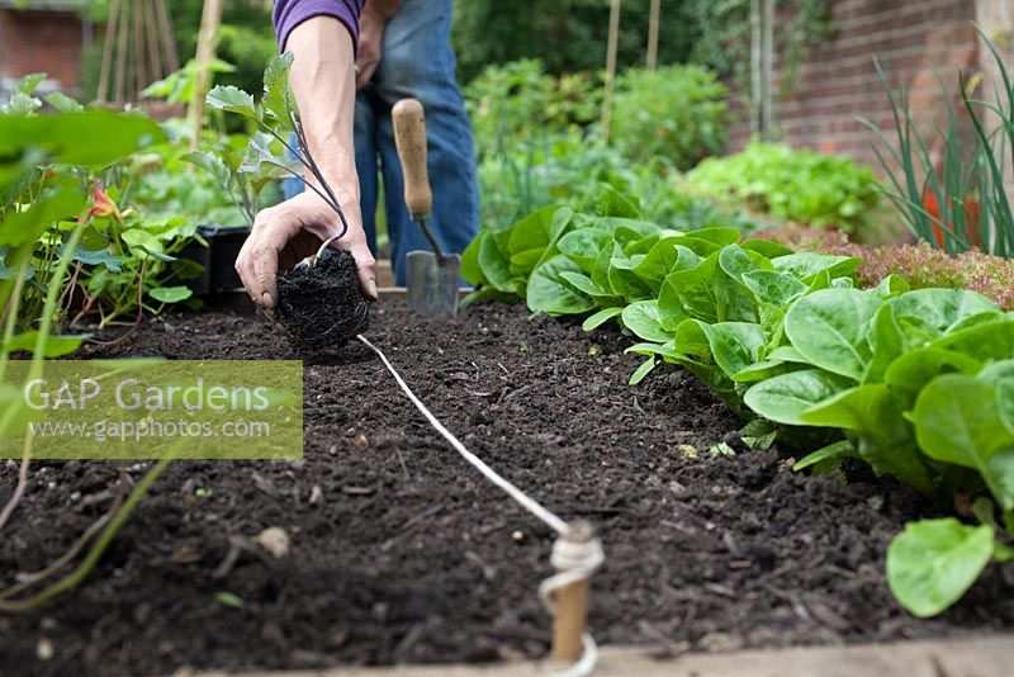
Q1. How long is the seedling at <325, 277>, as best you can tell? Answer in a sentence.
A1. Measured along its longest side, the seedling at <325, 277> is about 0.9 ft.

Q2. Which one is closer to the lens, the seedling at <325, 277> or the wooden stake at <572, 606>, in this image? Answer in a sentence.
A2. In the depth comparison of the seedling at <325, 277> and the wooden stake at <572, 606>, the closer one is the wooden stake.

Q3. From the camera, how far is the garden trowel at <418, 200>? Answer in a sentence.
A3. From where the picture was taken, the garden trowel at <418, 200> is about 5.1 ft away.

